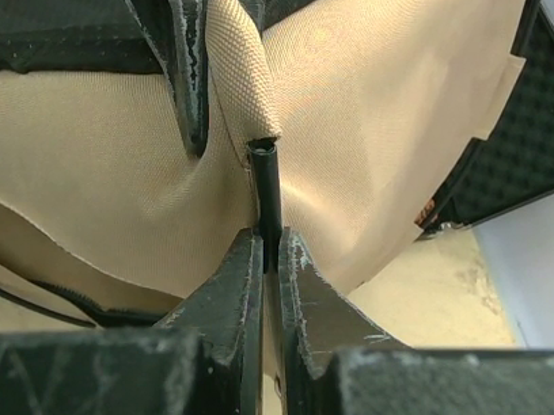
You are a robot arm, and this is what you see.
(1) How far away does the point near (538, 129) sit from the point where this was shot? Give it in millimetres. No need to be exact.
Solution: Around 633mm.
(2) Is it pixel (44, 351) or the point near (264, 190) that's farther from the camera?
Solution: The point near (264, 190).
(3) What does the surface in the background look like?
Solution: It is a pale beige or tan surface with a whitish area off to the right.
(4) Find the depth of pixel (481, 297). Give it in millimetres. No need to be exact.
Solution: Around 708mm.
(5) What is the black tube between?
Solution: The gripper's two jaws
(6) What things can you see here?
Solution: Tan fabric with black trim, a black tube, gripper jaws, and a dark textured panel
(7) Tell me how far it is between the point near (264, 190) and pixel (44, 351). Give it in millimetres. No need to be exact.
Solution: Around 96mm.
